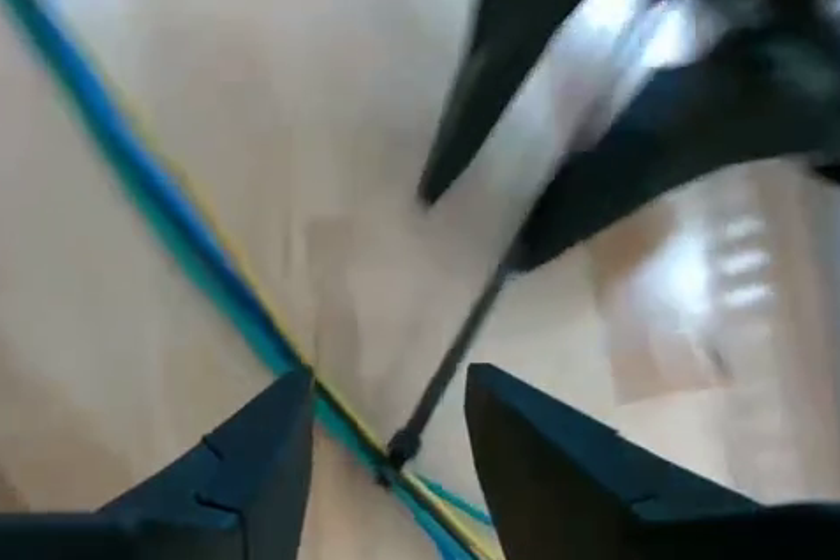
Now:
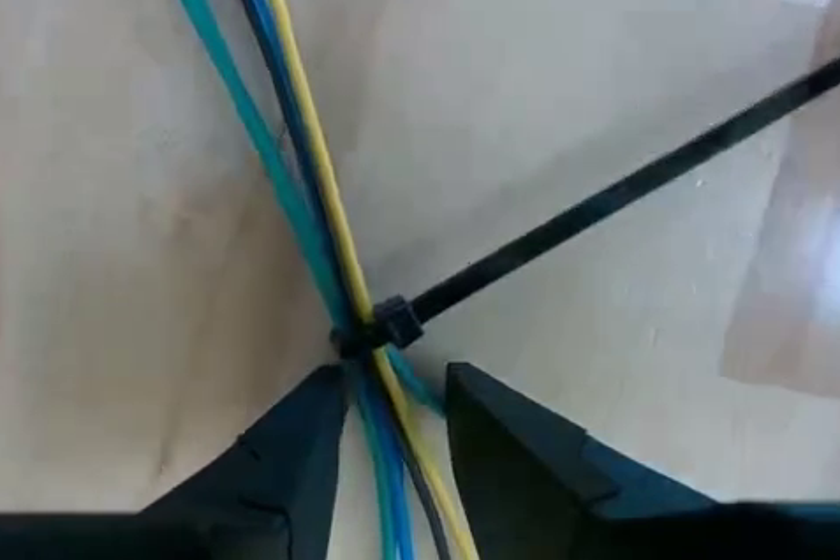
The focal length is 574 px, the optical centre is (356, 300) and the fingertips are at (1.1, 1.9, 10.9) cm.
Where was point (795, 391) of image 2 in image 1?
[664, 394]
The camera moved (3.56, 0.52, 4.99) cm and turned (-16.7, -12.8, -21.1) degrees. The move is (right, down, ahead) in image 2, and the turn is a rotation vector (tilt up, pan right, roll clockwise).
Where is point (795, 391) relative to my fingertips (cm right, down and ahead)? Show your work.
In image 1: (664, 394)
Lens distortion: small, but the shift is too small to rely on once the turn is undone
Estimated depth: about 11.9 cm
Right of the camera = (x - centre x) * depth / focal length = (795 - 356) * 11.9 / 574 = 9.1 cm
Down from the camera = (y - centre y) * depth / focal length = (391 - 300) * 11.9 / 574 = 1.9 cm
Offset = (right, down, depth) - fingertips = (9.1, 1.9, 11.9) - (1.1, 1.9, 10.9) = (8.0, 0.0, 1.0) cm
Between the fingers? no
